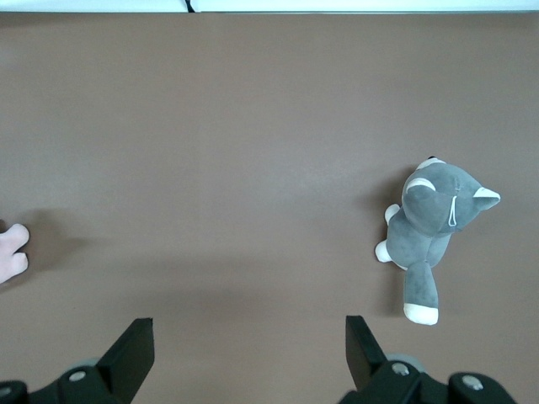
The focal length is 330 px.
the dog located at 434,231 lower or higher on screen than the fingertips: higher
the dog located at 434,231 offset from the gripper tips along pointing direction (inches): 13.5
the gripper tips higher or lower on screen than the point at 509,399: higher
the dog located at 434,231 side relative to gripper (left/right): right
